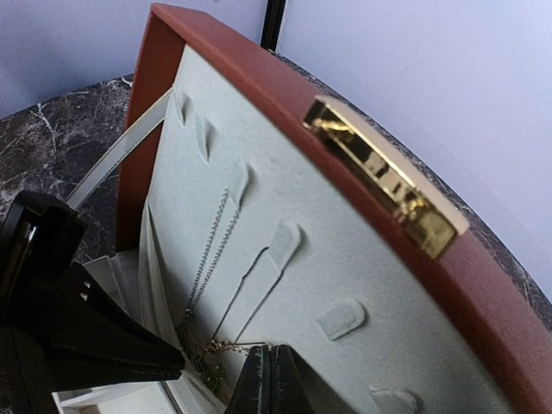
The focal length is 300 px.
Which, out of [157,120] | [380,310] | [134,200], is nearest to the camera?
[380,310]

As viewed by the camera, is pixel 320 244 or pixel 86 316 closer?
pixel 320 244

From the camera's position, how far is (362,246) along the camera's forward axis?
0.06 meters

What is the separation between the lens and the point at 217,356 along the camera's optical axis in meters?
0.12

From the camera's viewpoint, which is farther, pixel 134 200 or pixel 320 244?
pixel 134 200

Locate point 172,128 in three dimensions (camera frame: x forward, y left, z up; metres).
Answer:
(0.124, 0.043, 0.036)

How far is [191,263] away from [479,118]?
455 millimetres

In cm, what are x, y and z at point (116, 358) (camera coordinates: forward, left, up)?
(10.1, 6.3, -6.2)

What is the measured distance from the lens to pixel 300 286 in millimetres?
79

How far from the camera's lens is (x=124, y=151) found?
0.428 feet

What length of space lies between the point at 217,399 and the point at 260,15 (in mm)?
724

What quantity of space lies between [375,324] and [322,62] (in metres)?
0.61

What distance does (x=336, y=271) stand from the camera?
69 millimetres

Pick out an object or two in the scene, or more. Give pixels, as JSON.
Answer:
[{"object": "raised lid", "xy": [259, 78]}, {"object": "gold clasp", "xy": [388, 185]}]

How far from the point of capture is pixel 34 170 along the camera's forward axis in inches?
11.71

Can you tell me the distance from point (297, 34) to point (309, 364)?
669 millimetres

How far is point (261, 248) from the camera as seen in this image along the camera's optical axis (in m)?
0.09

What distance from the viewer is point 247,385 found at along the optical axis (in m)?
0.07
